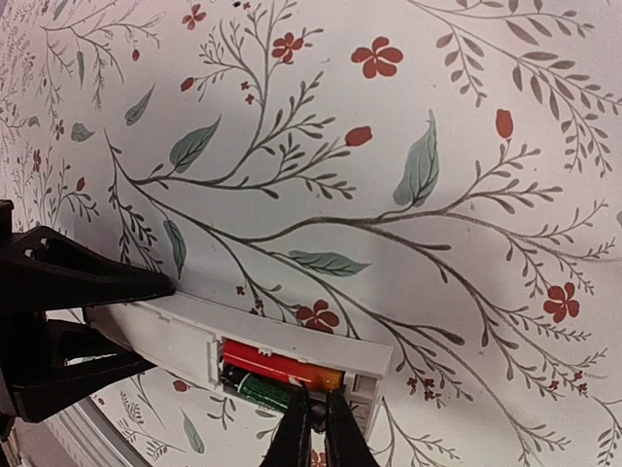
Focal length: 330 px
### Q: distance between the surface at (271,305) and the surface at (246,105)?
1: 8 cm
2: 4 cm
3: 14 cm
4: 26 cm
1

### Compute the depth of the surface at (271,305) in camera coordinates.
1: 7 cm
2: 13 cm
2

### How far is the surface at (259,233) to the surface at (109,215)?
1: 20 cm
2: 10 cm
2

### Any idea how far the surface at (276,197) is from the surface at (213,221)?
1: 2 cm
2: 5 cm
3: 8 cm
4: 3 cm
4

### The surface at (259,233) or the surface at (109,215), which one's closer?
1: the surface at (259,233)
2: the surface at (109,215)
1

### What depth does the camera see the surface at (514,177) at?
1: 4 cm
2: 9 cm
2

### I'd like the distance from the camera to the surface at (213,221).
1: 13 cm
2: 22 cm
1

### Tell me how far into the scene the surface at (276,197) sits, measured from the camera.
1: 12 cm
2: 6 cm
1

